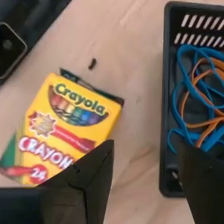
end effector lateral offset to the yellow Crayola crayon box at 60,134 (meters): left by 0.071
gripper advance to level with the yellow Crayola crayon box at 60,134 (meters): 0.060
